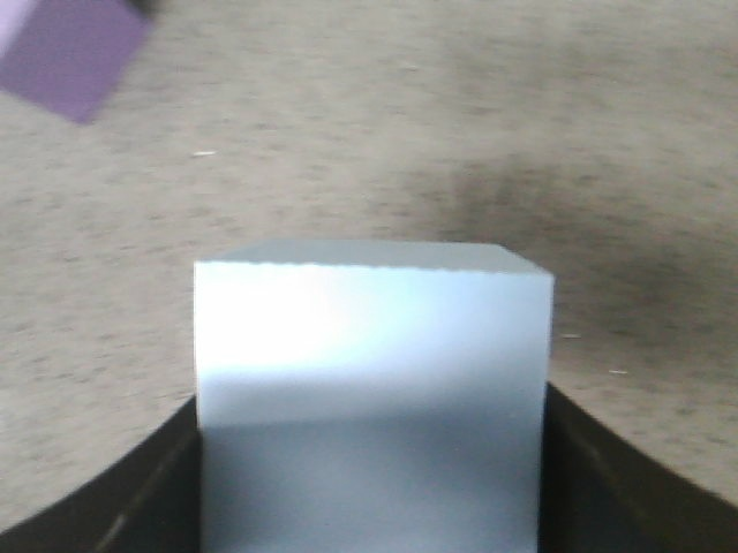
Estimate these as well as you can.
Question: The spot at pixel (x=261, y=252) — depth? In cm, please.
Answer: ~11.0 centimeters

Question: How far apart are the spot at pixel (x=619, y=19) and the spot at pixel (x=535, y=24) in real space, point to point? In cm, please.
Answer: ~3.3 centimeters

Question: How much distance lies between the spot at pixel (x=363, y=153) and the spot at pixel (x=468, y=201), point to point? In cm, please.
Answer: ~5.0 centimeters

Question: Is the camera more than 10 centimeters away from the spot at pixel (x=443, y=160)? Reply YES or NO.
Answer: YES

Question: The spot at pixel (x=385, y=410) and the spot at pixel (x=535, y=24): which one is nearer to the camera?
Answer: the spot at pixel (x=385, y=410)

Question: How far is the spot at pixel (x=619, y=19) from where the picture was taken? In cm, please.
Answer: ~23.6 centimeters

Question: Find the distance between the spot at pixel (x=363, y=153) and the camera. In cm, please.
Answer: ~25.0 centimeters

